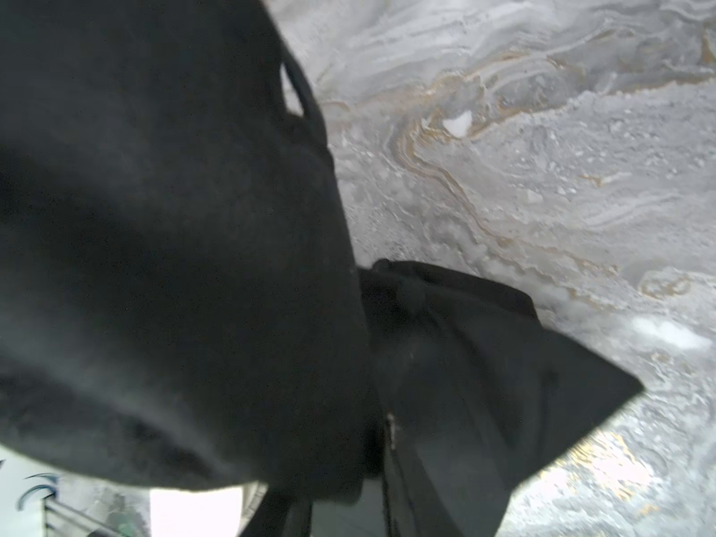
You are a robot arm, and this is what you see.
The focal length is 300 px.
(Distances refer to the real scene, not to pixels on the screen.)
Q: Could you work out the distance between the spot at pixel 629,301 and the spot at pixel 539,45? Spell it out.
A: seventeen centimetres
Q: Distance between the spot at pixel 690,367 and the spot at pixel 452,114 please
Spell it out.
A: twenty-one centimetres
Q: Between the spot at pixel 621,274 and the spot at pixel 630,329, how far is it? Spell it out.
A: three centimetres
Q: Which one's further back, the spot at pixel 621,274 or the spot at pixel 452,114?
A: the spot at pixel 452,114
